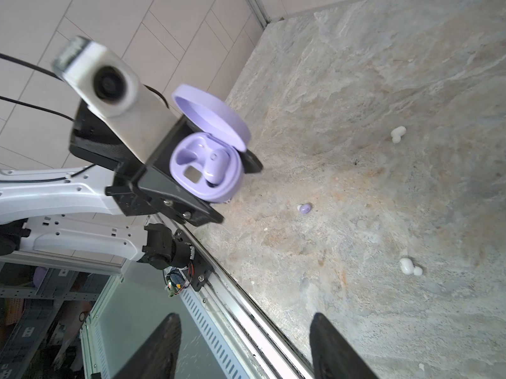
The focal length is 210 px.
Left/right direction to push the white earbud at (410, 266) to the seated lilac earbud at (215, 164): left.
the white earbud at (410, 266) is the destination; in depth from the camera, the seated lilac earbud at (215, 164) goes farther
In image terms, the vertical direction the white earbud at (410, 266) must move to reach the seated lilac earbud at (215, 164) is up.
